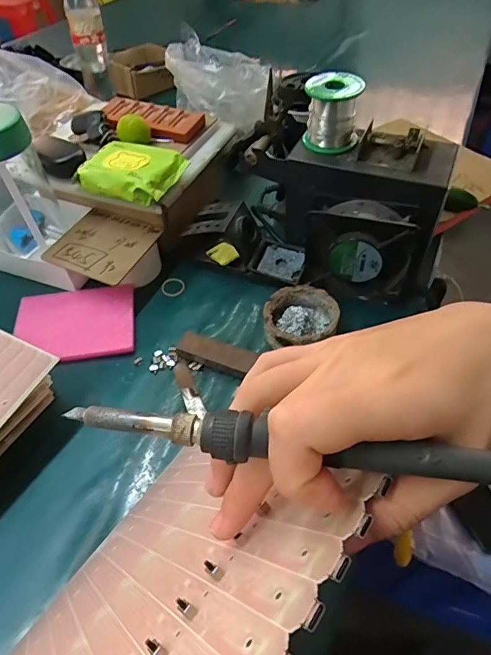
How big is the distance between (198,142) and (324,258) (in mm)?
264

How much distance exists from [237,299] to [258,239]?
0.303 ft

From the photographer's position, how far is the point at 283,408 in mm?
148

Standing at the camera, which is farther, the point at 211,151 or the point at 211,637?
the point at 211,151

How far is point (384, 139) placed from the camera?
51.6cm

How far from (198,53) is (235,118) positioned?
0.394 feet

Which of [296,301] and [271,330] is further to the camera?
[296,301]

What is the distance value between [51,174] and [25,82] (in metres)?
0.299

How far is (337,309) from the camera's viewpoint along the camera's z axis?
0.494 metres

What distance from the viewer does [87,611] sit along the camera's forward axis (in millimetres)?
256

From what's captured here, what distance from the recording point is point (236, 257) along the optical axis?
0.581 metres

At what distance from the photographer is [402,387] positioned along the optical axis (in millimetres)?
153

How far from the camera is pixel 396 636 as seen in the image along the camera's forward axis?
40.7 centimetres

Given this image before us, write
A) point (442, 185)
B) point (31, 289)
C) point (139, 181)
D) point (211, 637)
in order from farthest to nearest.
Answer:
point (31, 289) > point (139, 181) > point (442, 185) > point (211, 637)

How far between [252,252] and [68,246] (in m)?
0.239

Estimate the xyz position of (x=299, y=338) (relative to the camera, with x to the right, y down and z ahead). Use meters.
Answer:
(0.058, 0.012, 0.469)

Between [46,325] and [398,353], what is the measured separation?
18.59 inches

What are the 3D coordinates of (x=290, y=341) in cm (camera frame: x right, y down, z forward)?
(4.9, 1.5, 47.0)

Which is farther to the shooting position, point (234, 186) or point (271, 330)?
point (234, 186)

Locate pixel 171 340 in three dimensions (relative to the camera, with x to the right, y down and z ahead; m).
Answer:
(-0.088, 0.016, 0.515)

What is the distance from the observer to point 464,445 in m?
0.160

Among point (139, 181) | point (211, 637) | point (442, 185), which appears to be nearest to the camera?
point (211, 637)

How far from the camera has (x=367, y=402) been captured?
0.149 meters
